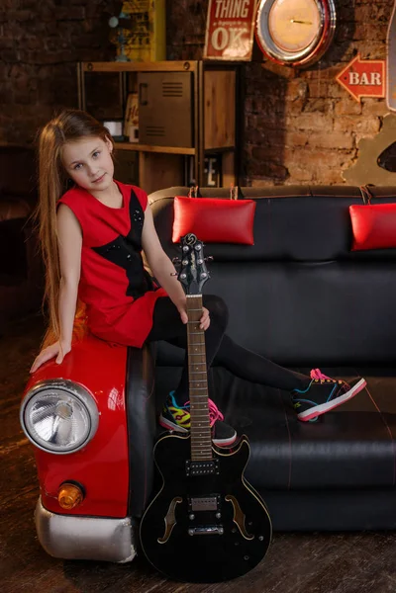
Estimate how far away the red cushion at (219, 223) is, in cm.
248.0
